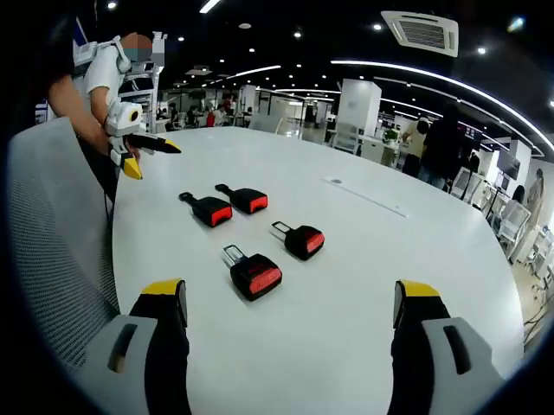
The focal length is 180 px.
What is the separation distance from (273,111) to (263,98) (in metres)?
0.876

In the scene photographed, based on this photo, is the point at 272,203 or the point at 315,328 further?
the point at 272,203

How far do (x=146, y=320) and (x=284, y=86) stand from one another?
8.067 metres

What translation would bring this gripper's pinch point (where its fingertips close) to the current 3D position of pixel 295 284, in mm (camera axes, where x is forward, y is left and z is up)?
(109, -11, -43)

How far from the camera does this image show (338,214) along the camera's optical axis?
1.421 feet

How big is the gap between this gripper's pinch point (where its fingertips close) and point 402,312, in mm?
80

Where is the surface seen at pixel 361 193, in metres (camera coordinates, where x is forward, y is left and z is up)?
(0.589, -0.261, 0.047)

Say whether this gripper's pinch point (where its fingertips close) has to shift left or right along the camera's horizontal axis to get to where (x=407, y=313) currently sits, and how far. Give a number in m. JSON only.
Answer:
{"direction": "right", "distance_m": 0.059}

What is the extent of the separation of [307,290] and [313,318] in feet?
0.148

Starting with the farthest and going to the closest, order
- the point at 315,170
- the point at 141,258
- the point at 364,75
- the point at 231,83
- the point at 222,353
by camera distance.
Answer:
the point at 231,83, the point at 364,75, the point at 315,170, the point at 141,258, the point at 222,353

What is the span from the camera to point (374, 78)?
164.62 inches

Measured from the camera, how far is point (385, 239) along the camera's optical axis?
35.8 centimetres

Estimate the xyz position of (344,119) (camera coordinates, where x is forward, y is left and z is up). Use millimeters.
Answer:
(4641, -1715, 2495)

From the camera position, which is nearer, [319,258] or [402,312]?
[402,312]

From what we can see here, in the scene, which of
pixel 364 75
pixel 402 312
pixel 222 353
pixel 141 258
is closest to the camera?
pixel 402 312

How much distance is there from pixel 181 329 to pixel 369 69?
20.231 feet

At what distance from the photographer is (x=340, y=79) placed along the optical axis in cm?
502.5

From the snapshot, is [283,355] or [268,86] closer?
[283,355]

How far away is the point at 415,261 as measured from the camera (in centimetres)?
29.7

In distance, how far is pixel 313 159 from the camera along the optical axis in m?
0.931

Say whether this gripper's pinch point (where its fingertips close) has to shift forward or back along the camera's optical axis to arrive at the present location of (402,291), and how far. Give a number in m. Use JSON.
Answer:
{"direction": "back", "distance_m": 0.041}

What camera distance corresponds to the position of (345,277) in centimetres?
25.5

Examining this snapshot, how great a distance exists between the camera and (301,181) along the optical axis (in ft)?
1.992

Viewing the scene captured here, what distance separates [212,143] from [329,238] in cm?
95.3

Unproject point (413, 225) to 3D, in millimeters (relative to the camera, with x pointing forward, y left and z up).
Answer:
(439, -373, -53)

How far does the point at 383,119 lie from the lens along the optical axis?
230.31 inches

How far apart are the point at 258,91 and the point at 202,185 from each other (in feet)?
24.492
